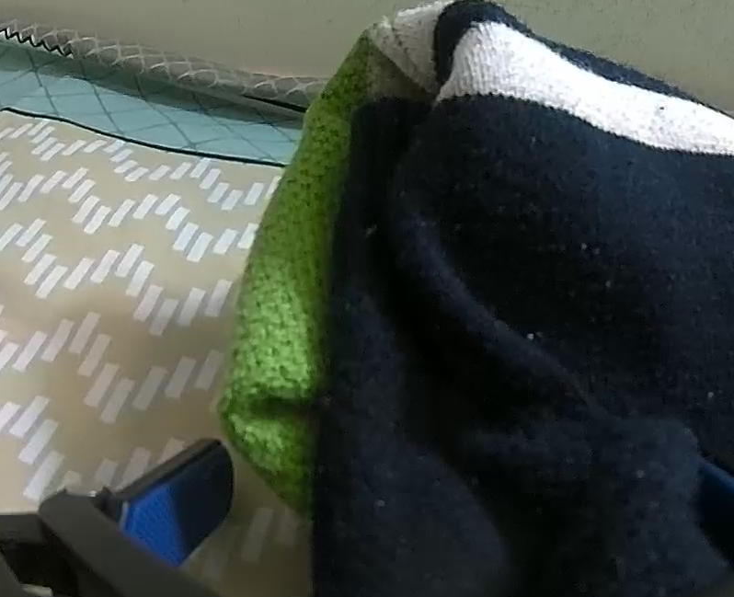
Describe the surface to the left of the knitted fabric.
A beige surface with a pattern of pale zigzagging dashes

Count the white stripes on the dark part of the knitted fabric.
There is one white stripe.

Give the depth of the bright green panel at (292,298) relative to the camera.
Approx. 11.9 centimeters.

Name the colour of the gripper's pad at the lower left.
The pad is blue.

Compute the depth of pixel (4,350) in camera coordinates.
Approx. 18.5 centimeters.

